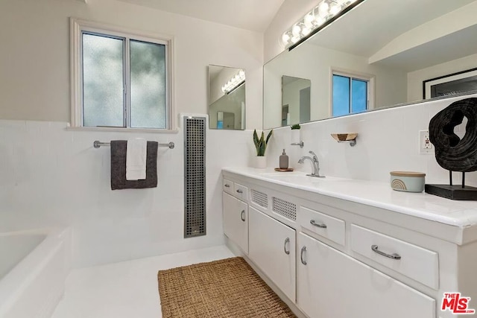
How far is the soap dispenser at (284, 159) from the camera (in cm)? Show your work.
Edge pixels: (284, 148), (284, 169)
Real size ≈ 20.1 cm
Size in pixels = 169 − 148 = 21 px
Focal length ≈ 230 px
Distance from the camera = focal length × real size ÷ size in pixels = 230 × 20.1 ÷ 21 = 220.1 cm
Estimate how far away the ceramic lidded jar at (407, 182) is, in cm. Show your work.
Edge pixels: (390, 180), (425, 182)
Real size ≈ 16.3 cm
Size in pixels = √((425 − 390)² + (182 − 180)²) = 35 px
Distance from the camera = focal length × real size ÷ size in pixels = 230 × 16.3 ÷ 35 = 107.1 cm
